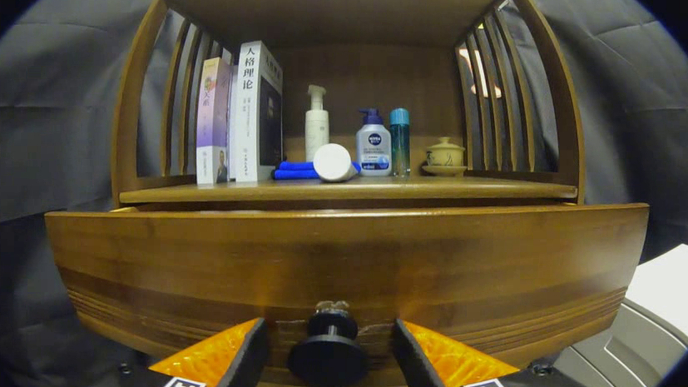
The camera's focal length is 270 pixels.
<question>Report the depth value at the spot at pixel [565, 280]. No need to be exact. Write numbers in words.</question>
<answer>Fourteen centimetres.</answer>
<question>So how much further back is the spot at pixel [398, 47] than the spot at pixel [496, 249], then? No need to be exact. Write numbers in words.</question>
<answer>Forty-three centimetres.</answer>
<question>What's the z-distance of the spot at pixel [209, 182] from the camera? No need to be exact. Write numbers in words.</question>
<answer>Thirty-eight centimetres.</answer>
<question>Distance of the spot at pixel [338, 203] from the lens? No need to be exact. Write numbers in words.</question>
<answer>Twenty-four centimetres.</answer>
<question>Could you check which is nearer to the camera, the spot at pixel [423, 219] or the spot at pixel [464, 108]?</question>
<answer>The spot at pixel [423, 219].</answer>
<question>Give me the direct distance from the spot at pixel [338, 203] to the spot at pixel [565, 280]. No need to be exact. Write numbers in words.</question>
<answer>Twenty-one centimetres.</answer>
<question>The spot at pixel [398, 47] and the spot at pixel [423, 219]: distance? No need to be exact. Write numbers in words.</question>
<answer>Sixty-one centimetres.</answer>
